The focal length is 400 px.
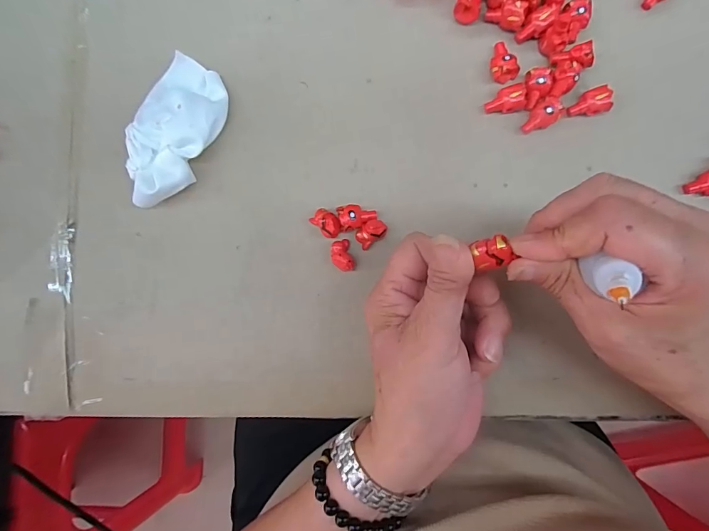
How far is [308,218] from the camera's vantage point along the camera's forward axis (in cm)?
26.8

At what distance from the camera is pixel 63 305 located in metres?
0.267

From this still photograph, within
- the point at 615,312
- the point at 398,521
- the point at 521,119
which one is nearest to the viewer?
the point at 615,312

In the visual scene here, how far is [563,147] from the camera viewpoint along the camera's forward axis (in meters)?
0.271

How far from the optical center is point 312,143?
272 millimetres

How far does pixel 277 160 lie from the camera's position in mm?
269

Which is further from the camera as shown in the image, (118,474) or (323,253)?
(118,474)

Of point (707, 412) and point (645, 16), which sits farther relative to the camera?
point (645, 16)

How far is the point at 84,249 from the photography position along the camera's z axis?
0.884ft

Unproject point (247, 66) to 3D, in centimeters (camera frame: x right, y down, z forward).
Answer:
(-7.3, -13.5, 27.1)

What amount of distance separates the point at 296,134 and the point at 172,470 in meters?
0.806

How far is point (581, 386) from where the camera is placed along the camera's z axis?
0.280m

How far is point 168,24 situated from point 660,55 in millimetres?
332

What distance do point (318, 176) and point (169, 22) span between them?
0.146 meters

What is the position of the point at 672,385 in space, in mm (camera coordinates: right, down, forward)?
(145, 55, 188)

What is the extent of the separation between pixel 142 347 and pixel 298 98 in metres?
0.198

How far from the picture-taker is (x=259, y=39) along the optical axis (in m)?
0.274

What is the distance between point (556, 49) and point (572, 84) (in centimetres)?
2.6

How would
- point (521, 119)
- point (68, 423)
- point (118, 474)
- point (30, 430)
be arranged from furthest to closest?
point (118, 474)
point (68, 423)
point (30, 430)
point (521, 119)

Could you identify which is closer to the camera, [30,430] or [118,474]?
[30,430]

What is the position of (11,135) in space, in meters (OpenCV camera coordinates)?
(-0.240, -0.091, 0.276)

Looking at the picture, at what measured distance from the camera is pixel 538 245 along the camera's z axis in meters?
0.189

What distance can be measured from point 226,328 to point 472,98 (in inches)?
8.92
